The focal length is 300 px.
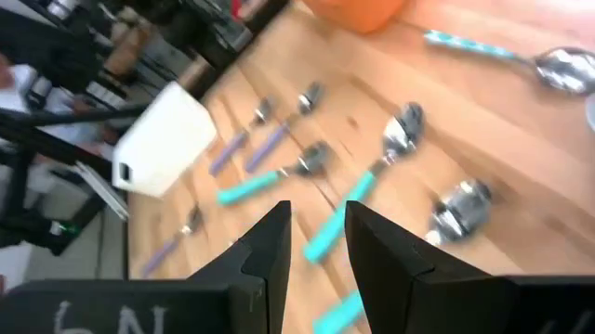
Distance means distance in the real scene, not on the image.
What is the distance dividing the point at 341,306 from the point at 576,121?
0.798 feet

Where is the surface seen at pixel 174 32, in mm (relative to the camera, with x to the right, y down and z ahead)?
(-225, -245, 559)

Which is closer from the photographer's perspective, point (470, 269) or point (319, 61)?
point (470, 269)

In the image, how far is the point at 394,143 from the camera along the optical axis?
0.312m

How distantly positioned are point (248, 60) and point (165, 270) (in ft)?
1.370

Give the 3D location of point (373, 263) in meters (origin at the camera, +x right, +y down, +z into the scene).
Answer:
(0.021, 0.027, 0.081)

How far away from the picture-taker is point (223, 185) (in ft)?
1.560

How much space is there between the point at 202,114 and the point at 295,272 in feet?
1.169

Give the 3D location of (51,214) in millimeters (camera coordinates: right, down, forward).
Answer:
(-636, 133, 782)

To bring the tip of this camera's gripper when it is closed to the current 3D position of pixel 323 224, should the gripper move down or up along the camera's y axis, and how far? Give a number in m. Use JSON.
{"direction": "down", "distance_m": 0.047}

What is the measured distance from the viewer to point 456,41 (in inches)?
12.66

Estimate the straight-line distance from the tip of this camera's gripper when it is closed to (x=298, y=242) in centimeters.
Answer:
24.3

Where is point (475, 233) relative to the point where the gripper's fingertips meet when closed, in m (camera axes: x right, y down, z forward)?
(0.134, 0.037, 0.131)

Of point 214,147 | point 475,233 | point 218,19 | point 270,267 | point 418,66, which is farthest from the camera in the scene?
point 218,19

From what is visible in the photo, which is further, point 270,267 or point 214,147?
point 214,147

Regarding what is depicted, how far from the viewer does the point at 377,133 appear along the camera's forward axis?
0.342m

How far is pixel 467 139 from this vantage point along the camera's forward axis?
10.97 inches

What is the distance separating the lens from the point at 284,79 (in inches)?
19.77

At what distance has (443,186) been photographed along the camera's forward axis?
0.273 metres

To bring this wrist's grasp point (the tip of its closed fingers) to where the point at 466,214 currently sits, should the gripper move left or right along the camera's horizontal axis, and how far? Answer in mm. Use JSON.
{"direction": "right", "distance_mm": 126}

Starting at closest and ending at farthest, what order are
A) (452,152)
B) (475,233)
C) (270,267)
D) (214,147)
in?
(270,267)
(475,233)
(452,152)
(214,147)

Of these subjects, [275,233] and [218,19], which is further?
[218,19]

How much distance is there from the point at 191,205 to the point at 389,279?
1.565 ft

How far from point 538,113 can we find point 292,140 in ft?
0.888

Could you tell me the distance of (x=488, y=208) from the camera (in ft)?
0.789

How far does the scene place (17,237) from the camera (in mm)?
703

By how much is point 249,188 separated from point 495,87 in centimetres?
30.5
